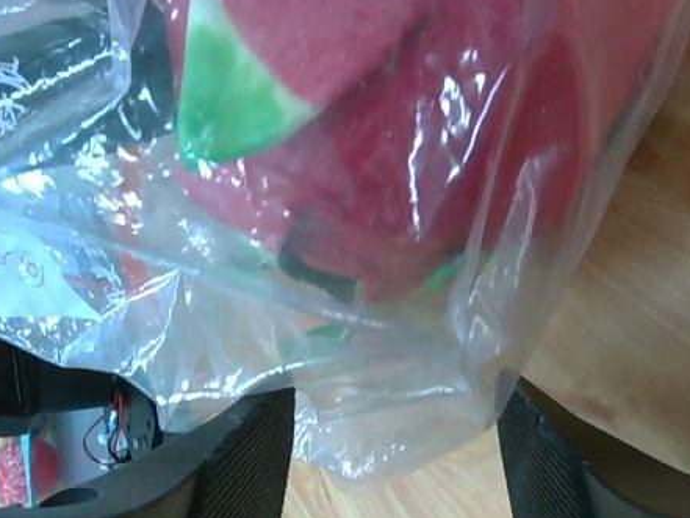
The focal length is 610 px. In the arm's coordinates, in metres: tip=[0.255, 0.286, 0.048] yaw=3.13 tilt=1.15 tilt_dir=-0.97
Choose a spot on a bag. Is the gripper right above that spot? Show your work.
Bag: pixel (293, 77)
Going straight down, the gripper lands at: (395, 393)
Error right in the picture ≈ 0.034 m (measured in the arm's xy plane; from this camera angle, the point appears left of the landing spot)
Error up in the picture ≈ 0.057 m
Picture right, in the arm's axes = (cos(yaw), sin(yaw)) = (cos(3.13), sin(3.13)) = (-1.000, 0.012)
Picture up, in the arm's axes = (-sin(yaw), cos(yaw)) = (-0.012, -1.000)
Move = error right × picture right + error up × picture up = 0.034 × (-1.000, 0.012) + 0.057 × (-0.012, -1.000) = (-0.035, -0.057) m
Goal = tip + move = (0.255, 0.286) + (-0.035, -0.057) = (0.220, 0.229) m
Length of the move = √((-0.035)² + (-0.057)²) = 0.067 m
Lined up (within 0.02 m)? 0.067 ≥ 0.02, so no
